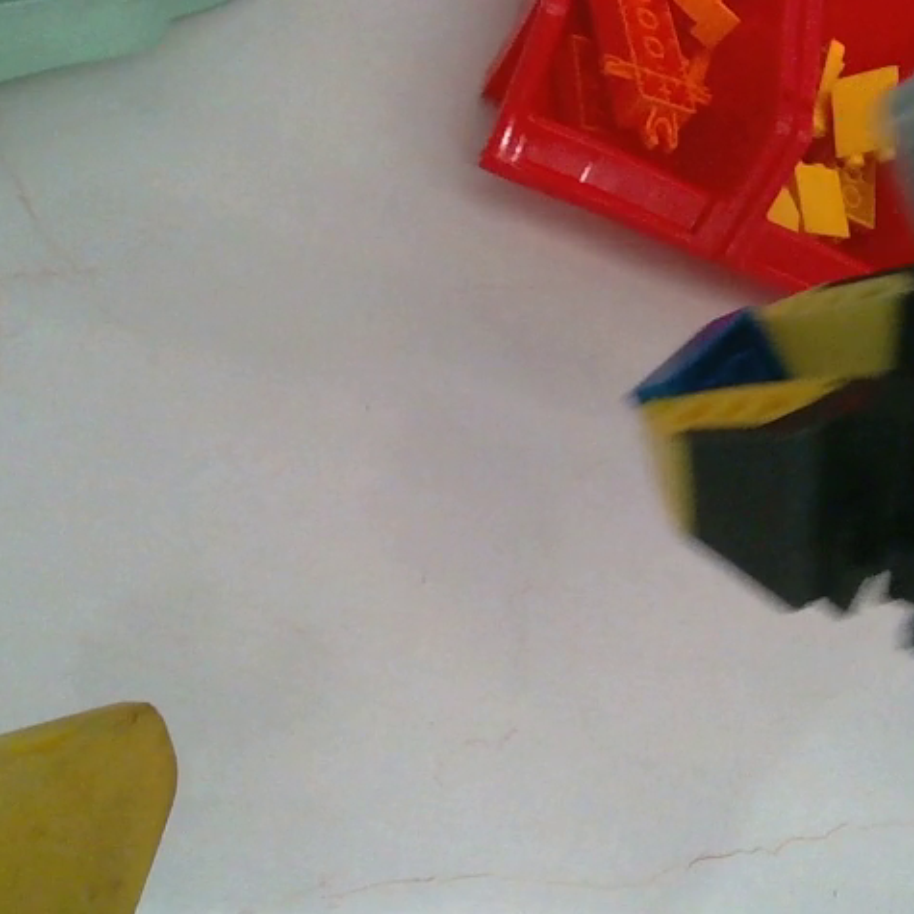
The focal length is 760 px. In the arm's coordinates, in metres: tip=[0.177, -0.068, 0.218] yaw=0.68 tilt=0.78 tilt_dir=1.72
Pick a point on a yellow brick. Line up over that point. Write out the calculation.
Yellow brick: at (863, 95)
Where the gripper would land: (295, 660)
Gap right in the image: about 0.257 m
Gap up in the image: about 0.277 m
Image right, in the arm's axes = (cos(yaw), sin(yaw)) = (cos(0.68), sin(0.68)) = (0.778, 0.629)
Image up, in the arm's axes = (-sin(yaw), cos(yaw)) = (-0.629, 0.778)
Move = gap right * image right + gap up * image up = 0.257 * (0.778, 0.629) + 0.277 * (-0.629, 0.778) = (0.026, 0.377) m
Goal = tip + move = (0.177, -0.068) + (0.026, 0.377) = (0.203, 0.309) m
Length of the move = sqrt(0.026^2 + 0.377^2) = 0.378 m
Lined up to begin with (within 0.02 m)? 0.378 >= 0.02, so no
